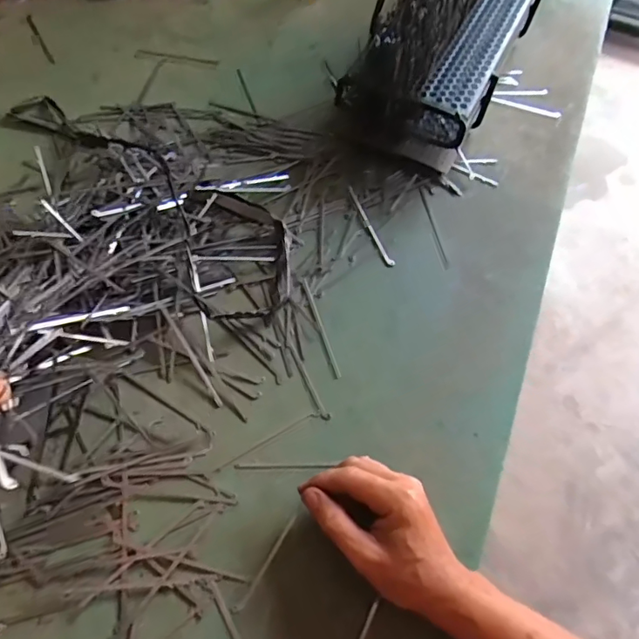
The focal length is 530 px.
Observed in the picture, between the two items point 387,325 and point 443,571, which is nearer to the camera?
point 443,571

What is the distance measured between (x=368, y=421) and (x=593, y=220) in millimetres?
1199

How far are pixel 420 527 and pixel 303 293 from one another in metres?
0.24

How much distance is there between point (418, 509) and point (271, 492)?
125 mm

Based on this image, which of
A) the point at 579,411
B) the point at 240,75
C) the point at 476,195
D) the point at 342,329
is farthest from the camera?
the point at 579,411

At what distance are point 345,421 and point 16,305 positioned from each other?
283 mm

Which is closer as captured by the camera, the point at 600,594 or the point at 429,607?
the point at 429,607

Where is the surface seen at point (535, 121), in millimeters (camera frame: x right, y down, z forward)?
(281, -257, 667)

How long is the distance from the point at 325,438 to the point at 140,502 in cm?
15.5

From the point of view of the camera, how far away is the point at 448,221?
22.77 inches

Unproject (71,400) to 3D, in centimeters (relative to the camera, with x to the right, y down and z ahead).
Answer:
(-21.4, 6.9, 46.1)

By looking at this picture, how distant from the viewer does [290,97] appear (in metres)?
0.65

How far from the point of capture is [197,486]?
0.43 meters

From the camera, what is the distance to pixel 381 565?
0.37 metres

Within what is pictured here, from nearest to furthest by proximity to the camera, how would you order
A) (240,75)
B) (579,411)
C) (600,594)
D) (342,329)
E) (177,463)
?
1. (177,463)
2. (342,329)
3. (240,75)
4. (600,594)
5. (579,411)

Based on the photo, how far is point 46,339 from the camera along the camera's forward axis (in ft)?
1.38

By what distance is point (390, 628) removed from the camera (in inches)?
15.87

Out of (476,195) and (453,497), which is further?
(476,195)

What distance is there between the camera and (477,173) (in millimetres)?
607

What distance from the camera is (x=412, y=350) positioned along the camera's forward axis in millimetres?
501

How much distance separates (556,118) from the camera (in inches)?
26.30

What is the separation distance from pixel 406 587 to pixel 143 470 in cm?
21.9

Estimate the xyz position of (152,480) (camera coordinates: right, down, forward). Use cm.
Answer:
(-13.3, 12.8, 43.3)
